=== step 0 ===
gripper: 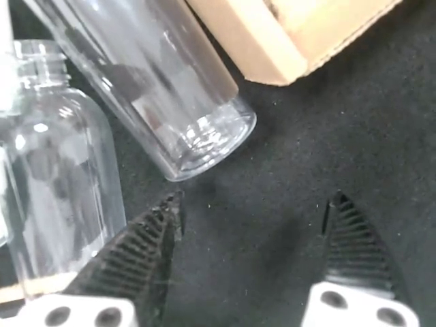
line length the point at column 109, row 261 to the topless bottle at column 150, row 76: 2.2 inches
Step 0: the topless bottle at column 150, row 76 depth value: 3.7 inches
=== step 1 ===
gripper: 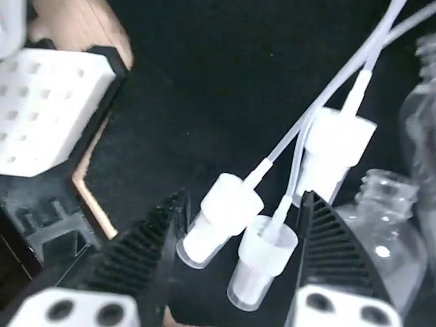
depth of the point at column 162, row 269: 3.9 inches
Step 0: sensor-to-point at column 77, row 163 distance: 4.3 inches
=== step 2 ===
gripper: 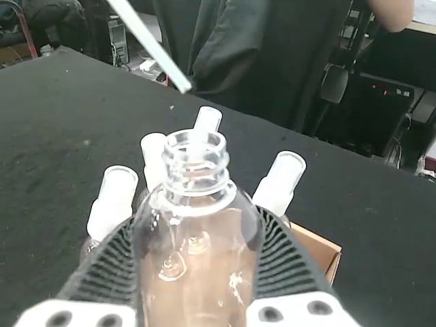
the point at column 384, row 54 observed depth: 56.2 inches
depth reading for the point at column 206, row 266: 4.1 inches
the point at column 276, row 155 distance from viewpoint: 15.7 inches
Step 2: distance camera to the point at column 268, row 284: 3.4 inches
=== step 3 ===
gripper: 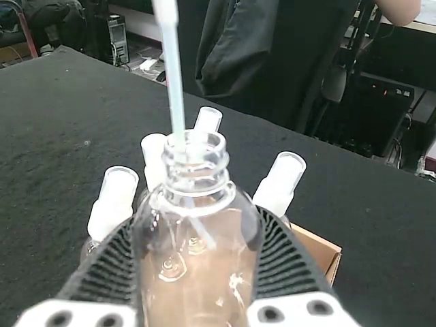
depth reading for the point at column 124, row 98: 19.1 inches
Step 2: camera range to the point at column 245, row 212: 4.3 inches
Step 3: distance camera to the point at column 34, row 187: 13.3 inches
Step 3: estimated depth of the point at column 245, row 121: 17.8 inches
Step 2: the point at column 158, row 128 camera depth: 16.9 inches
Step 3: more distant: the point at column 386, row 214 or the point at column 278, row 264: the point at column 386, row 214
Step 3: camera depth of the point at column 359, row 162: 15.7 inches
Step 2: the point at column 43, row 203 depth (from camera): 12.7 inches
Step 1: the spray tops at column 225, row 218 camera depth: 5.1 inches
